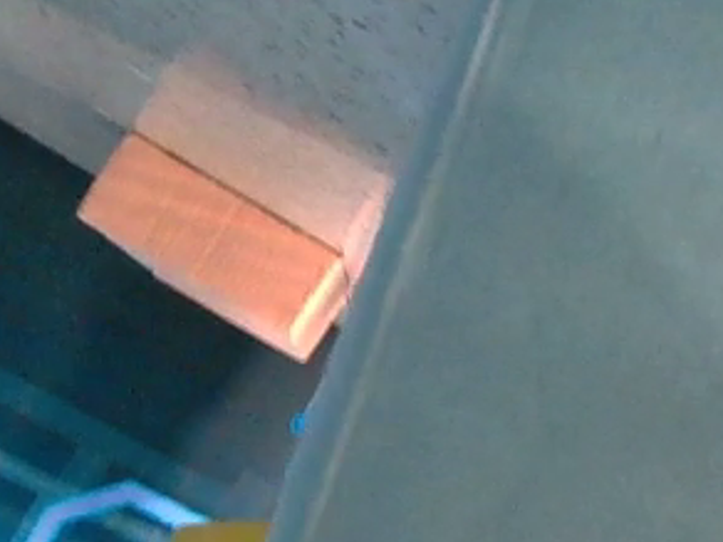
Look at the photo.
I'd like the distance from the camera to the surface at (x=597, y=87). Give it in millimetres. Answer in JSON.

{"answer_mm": 71}

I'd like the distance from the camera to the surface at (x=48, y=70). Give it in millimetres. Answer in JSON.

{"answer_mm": 393}

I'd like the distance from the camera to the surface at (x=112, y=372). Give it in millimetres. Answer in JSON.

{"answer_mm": 804}

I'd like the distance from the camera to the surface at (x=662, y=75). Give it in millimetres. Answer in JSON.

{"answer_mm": 71}

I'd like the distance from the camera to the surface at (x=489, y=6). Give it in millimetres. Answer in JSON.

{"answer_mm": 73}

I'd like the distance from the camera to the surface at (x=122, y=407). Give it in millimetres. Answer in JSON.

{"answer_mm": 805}

